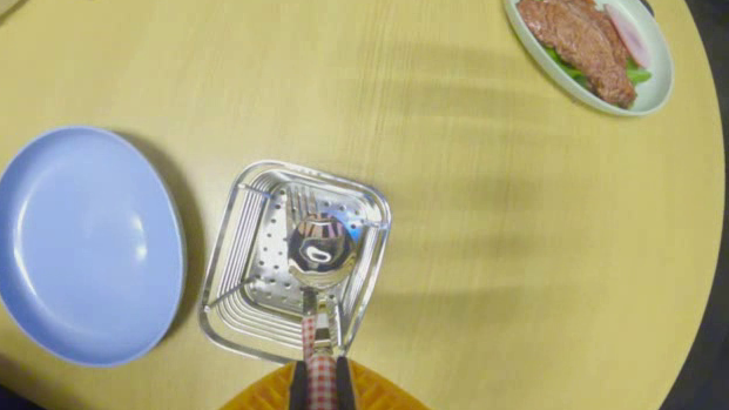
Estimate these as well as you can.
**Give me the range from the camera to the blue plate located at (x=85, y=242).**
256mm.

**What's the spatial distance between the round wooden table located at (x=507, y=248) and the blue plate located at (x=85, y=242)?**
344mm.

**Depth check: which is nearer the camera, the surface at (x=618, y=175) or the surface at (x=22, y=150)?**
The surface at (x=22, y=150).

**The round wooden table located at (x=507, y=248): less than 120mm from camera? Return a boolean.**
False

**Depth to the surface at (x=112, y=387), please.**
263mm.

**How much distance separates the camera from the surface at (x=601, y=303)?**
289mm.

